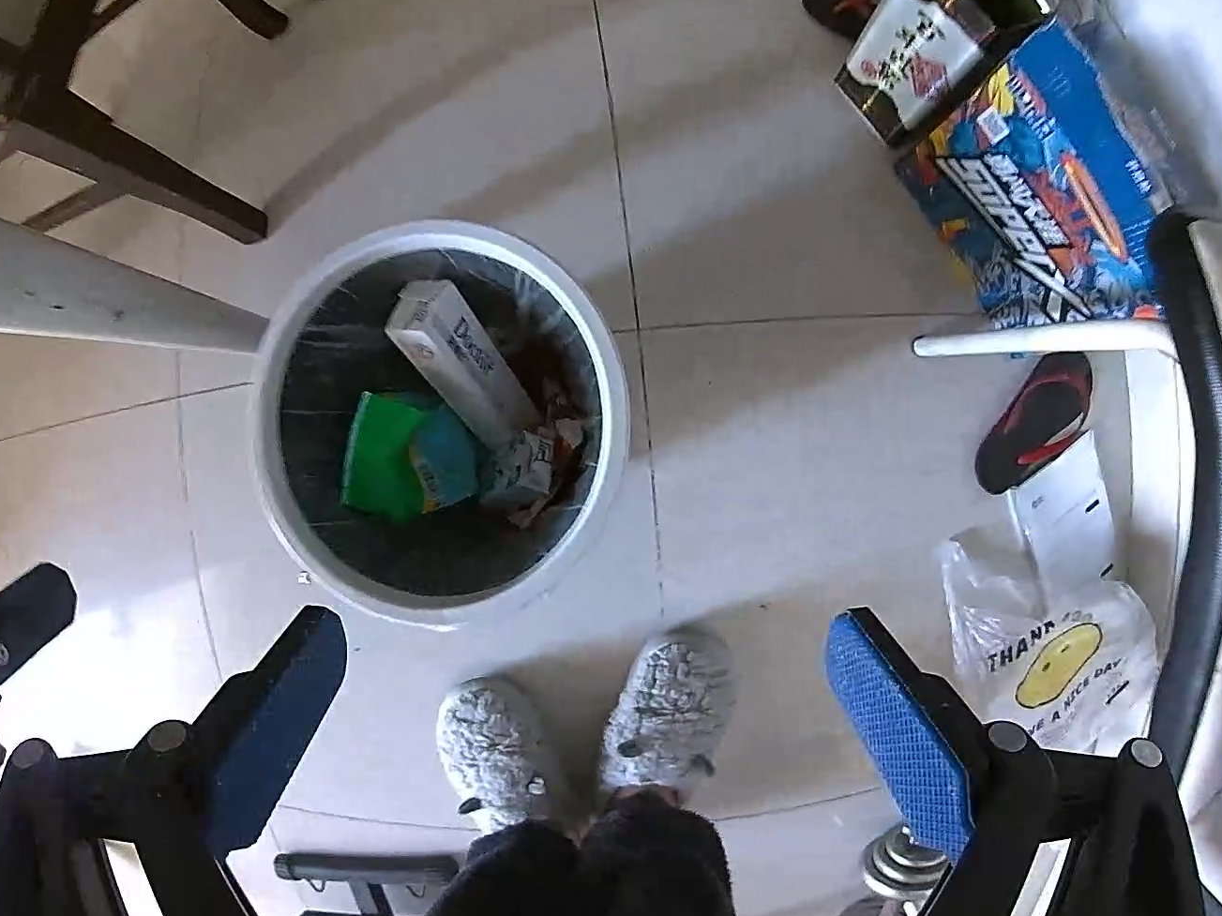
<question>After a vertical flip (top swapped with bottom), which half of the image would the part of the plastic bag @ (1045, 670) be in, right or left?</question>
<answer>right</answer>
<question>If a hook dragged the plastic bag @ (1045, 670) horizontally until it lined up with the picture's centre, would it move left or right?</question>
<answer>left</answer>
